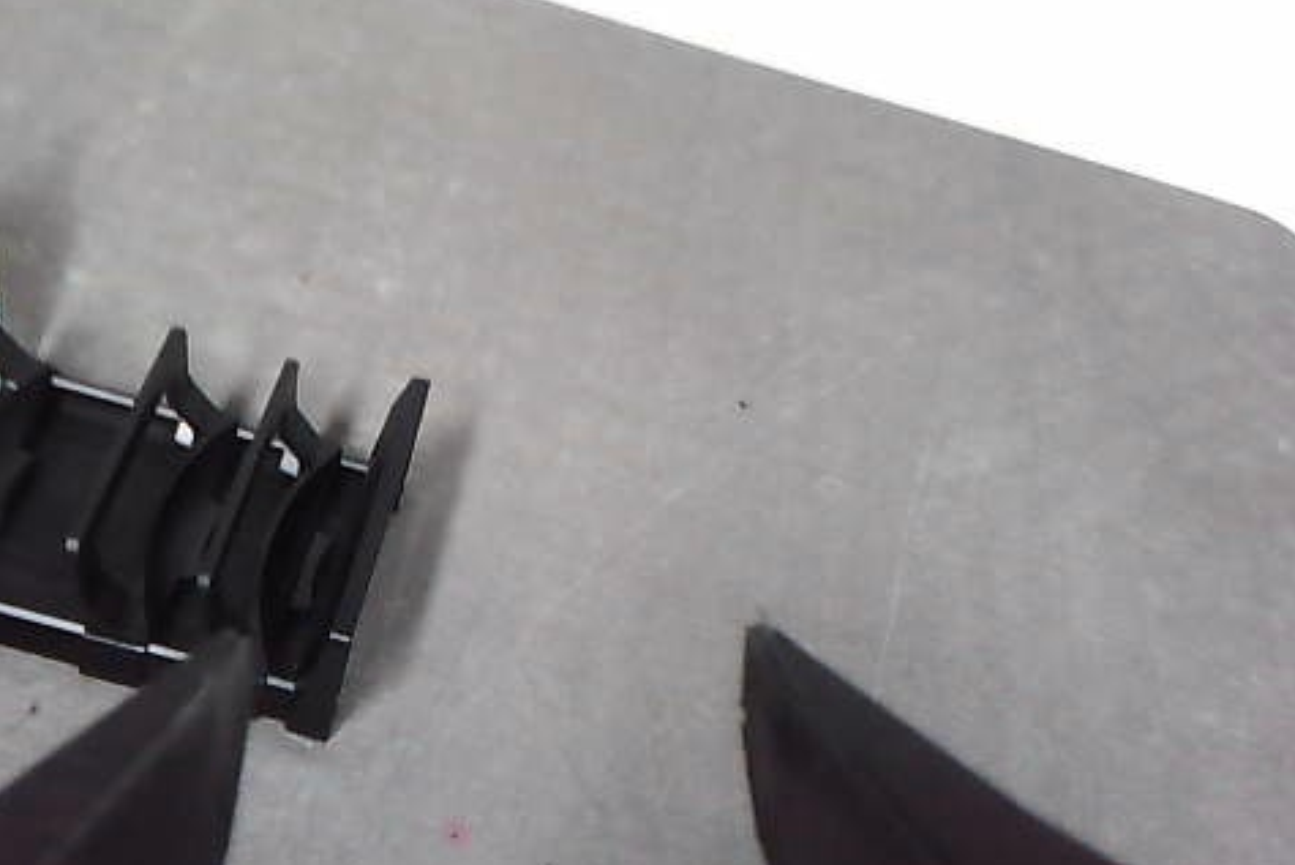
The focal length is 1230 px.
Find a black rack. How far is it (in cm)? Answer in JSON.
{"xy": [129, 544], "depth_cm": 46.6}
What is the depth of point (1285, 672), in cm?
57.6
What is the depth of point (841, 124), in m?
0.775
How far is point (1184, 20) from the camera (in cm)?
72.9
